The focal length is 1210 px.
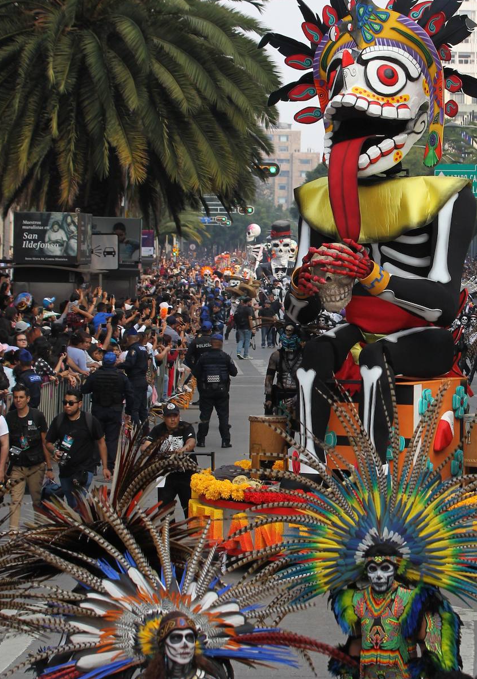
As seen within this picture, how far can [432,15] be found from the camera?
9.31 metres

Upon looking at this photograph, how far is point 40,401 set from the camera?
43.0 ft

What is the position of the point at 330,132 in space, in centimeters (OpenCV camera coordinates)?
(71, -159, 928)

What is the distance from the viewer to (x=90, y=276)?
26.7m

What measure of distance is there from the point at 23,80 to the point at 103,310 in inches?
168

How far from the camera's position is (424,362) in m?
8.91

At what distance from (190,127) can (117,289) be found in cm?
805

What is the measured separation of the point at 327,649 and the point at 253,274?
161 feet

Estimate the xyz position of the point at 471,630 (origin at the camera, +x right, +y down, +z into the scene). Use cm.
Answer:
(150, 187, 776)

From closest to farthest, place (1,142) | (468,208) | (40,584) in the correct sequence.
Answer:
1. (40,584)
2. (468,208)
3. (1,142)

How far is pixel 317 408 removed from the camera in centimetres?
870

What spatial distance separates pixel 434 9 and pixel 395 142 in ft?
3.92

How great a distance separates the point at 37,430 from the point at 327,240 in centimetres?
303

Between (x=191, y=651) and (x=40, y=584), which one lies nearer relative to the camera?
(x=191, y=651)

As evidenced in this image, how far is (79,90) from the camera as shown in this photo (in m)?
21.7

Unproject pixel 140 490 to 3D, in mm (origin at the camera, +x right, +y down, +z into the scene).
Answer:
(-447, 687, 5496)

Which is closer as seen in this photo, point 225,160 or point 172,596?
point 172,596

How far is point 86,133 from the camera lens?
2194cm

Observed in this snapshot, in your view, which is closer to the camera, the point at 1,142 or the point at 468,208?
the point at 468,208

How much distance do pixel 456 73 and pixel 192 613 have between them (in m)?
6.45

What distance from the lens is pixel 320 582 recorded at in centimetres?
515

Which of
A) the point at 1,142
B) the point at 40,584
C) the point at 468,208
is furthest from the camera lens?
the point at 1,142

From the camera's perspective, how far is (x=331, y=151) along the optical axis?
909 cm
